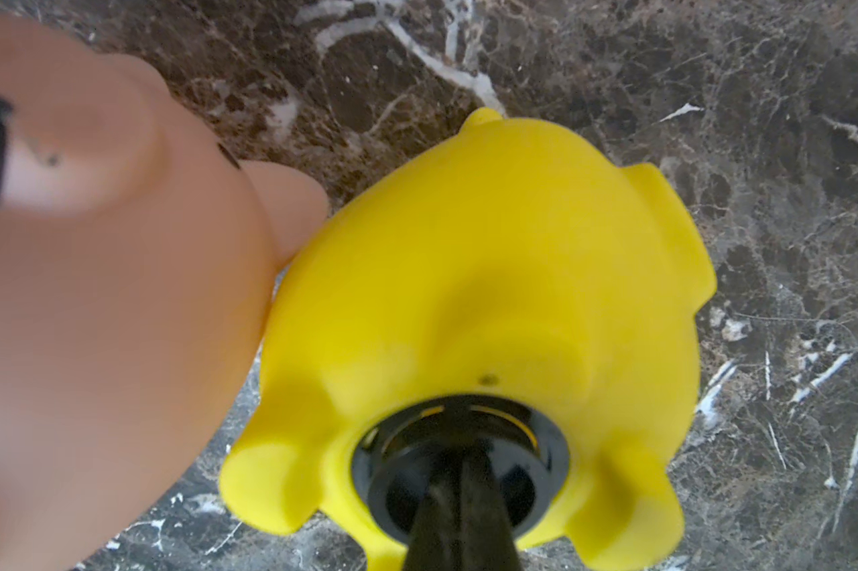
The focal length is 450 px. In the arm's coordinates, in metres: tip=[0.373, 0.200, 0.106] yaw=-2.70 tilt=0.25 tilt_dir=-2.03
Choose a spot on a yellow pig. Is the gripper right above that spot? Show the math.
Yellow pig: pixel (480, 271)
Spot straight below the gripper: (417, 284)
Error right in the picture ≈ 0.003 m
Error up in the picture ≈ 0.045 m
Picture right, in the arm's axes = (cos(yaw), sin(yaw)) = (cos(-2.70), sin(-2.70)) = (-0.904, -0.427)
Picture up, in the arm's axes = (-sin(yaw), cos(yaw)) = (0.427, -0.904)
Move = error right × picture right + error up × picture up = 0.003 × (-0.904, -0.427) + 0.045 × (0.427, -0.904) = (0.017, -0.042) m
Goal = tip + move = (0.373, 0.200) + (0.017, -0.042) = (0.390, 0.158) m
Length of the move = √(0.017² + (-0.042)²) = 0.045 m
Lined up (within 0.02 m)? 0.045 ≥ 0.02, so no
